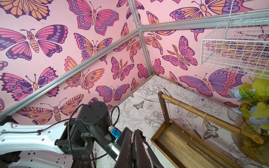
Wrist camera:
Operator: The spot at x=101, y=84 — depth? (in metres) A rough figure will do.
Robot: The depth is 0.73 m.
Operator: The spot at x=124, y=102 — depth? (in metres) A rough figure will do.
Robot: The depth is 0.78 m.
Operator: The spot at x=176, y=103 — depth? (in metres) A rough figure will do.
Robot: The depth is 0.33 m.
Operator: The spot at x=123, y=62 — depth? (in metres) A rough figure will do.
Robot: The depth is 0.76 m.
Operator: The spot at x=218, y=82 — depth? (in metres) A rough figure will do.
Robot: The depth is 0.49 m.
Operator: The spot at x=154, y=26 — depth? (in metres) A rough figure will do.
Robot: The depth is 0.57 m.
